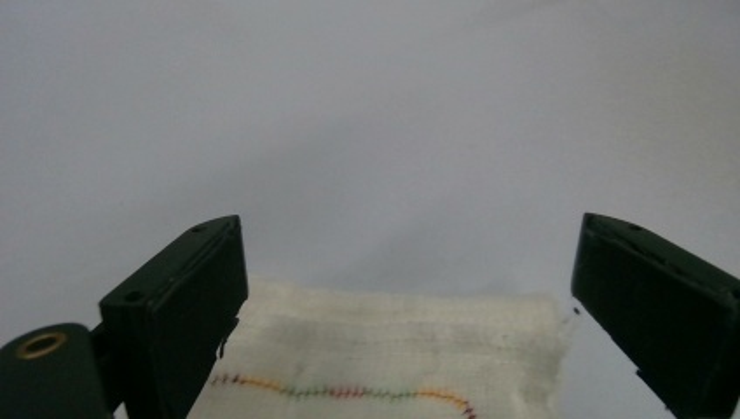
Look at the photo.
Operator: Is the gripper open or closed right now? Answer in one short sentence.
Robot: The gripper is open, with a wide gap between its two fingers.
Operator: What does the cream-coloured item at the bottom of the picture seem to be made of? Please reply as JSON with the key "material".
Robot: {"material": "woven fabric"}
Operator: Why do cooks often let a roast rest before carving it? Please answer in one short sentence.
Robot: Resting helps the meat hold on to its juices when it is cut.
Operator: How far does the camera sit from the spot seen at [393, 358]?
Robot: Approx. 15.1 centimetres.
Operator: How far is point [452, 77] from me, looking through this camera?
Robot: Approx. 24.5 centimetres.
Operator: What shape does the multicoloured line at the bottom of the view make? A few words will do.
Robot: Mostly straight, curving down at right
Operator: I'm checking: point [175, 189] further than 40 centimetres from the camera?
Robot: No.
